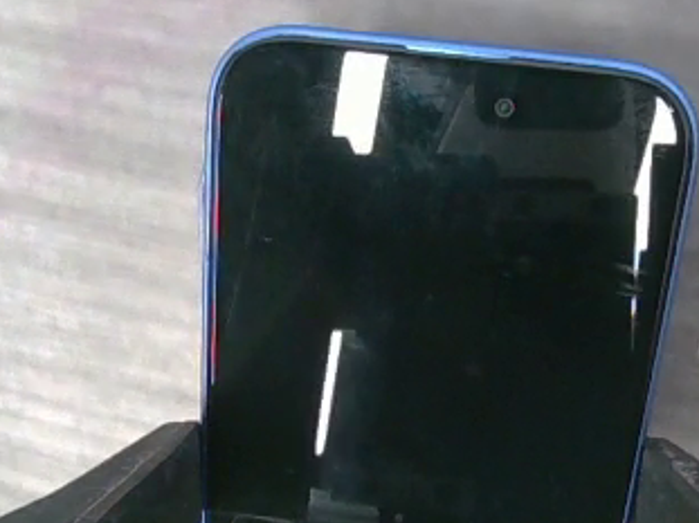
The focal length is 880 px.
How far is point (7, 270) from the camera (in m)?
0.177
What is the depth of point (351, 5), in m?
0.152
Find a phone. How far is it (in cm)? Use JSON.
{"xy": [443, 221], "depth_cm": 13.0}
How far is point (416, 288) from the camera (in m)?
0.133
